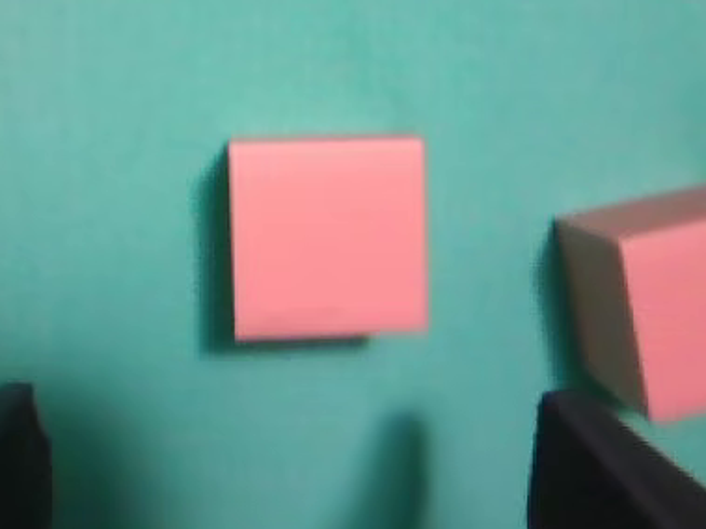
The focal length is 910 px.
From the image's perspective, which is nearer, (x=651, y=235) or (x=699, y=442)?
(x=651, y=235)

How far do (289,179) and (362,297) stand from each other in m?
0.022

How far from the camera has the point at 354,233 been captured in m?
0.142

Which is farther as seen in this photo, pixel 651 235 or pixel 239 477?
pixel 239 477

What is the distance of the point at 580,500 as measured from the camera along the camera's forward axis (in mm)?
106

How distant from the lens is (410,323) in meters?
0.145

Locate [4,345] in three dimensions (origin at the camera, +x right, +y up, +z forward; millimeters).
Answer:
(-64, -15, 166)

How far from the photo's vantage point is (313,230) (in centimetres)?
14.1

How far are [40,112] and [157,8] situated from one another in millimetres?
28

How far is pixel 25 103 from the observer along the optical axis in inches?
6.28

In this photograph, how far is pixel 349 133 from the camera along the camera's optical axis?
168 millimetres

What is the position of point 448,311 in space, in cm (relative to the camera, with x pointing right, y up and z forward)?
(1.8, -0.9, 17.5)

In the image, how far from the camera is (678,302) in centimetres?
15.1

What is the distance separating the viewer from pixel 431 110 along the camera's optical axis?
169 millimetres

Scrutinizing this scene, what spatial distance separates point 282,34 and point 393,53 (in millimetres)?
21

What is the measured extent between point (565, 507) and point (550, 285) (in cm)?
7.1

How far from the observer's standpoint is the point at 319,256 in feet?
0.464

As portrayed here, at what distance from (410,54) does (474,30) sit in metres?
0.013

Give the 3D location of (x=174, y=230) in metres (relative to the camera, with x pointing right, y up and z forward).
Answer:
(-0.033, 0.006, 0.166)

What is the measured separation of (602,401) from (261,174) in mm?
84
